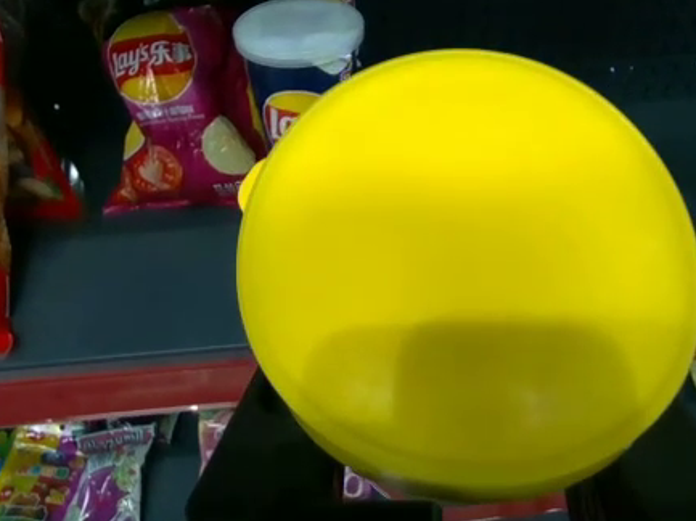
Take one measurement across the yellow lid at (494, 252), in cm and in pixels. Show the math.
Real span ≈ 6.3 cm
Opposite edges: (312, 435), (628, 119)
Span in pixels = √((628 - 312)² + (435 - 119)²) = 447 px
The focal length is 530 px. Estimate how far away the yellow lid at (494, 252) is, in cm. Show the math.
Depth = focal length · real span / span in pixels = 530 · 6.3 / 447 = 7.5 cm
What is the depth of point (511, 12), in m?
0.538
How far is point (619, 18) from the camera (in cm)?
55.4
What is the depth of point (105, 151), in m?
0.544
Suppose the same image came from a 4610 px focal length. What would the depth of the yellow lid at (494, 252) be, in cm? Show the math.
Depth = focal length · real span / span in pixels = 4610 · 6.3 / 447 = 65.0 cm
